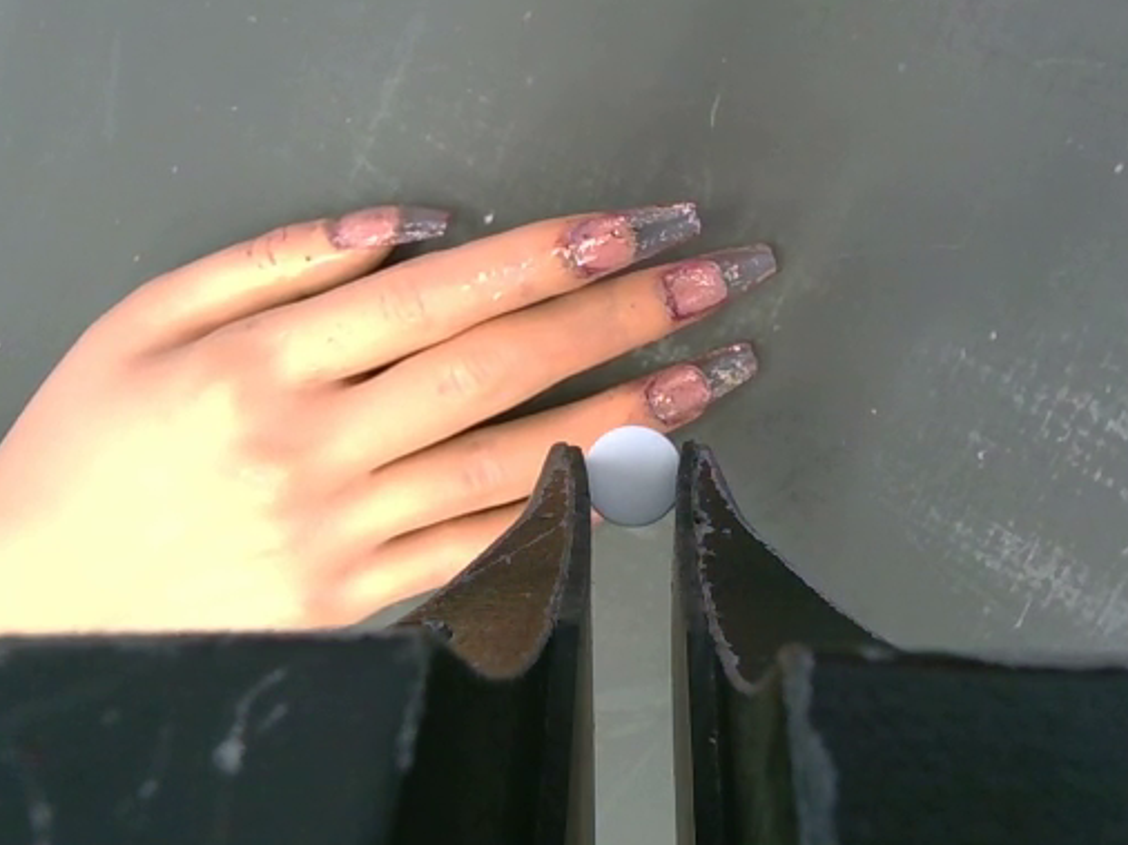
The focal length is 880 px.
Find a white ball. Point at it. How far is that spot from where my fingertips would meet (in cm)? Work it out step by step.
Where the fingertips would meet: pixel (644, 465), depth ≈ 14.9 cm
White ball: pixel (634, 460), depth ≈ 13.2 cm
Ahead = object depth − fingertip depth = 13.2 − 14.9 = -1.7 cm
Right of the fingertips ≈ -0.1 cm
Down from the fingertips ≈ -0.3 cm
Straight-line distance = √(ahead² + right² + down²) = √((-1.7)² + (-0.1)² + (-0.3)²) = 1.7 cm
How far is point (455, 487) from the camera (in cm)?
17.8
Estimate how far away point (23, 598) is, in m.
0.181
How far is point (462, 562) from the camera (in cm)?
18.5
